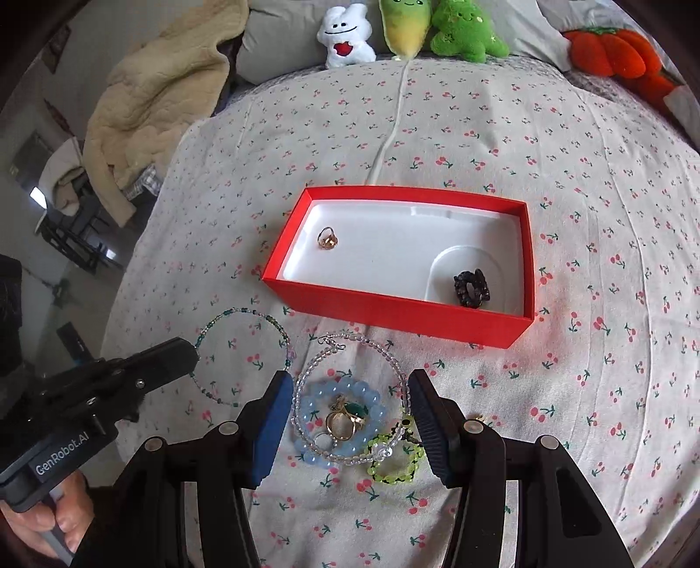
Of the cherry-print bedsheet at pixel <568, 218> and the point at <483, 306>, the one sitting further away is the cherry-print bedsheet at pixel <568, 218>.
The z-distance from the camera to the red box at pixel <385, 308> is 16 cm.
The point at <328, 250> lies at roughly 20 cm from the camera.
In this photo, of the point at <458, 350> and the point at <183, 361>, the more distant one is the point at <458, 350>.
